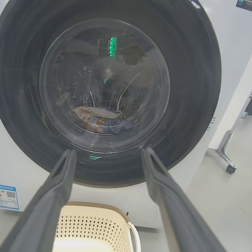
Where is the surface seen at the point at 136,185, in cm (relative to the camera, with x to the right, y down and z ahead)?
(2.6, 15.2, 44.9)

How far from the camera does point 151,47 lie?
1.047ft

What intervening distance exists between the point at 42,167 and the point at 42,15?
328 mm

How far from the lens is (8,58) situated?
10.52 inches

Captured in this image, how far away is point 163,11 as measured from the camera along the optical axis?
0.274 metres

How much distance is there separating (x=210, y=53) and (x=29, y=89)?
338 millimetres

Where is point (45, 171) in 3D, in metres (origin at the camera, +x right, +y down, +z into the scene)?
(-0.198, 0.114, 0.405)

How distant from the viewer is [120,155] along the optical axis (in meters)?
0.401

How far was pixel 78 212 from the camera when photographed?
1.451 ft

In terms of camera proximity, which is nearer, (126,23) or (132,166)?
(126,23)

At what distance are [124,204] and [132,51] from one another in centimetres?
39.3

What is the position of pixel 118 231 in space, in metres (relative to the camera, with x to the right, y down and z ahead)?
(-0.021, 0.283, 0.457)

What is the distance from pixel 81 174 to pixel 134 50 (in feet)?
0.966

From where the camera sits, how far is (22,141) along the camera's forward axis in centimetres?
32.6

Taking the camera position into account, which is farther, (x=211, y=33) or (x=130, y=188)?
(x=130, y=188)

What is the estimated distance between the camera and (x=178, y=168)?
0.422 metres

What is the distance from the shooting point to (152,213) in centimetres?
50.9

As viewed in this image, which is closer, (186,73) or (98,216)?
(186,73)

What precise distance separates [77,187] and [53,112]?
200 millimetres

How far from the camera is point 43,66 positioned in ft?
1.020

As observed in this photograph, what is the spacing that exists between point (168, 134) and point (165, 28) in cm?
20.7
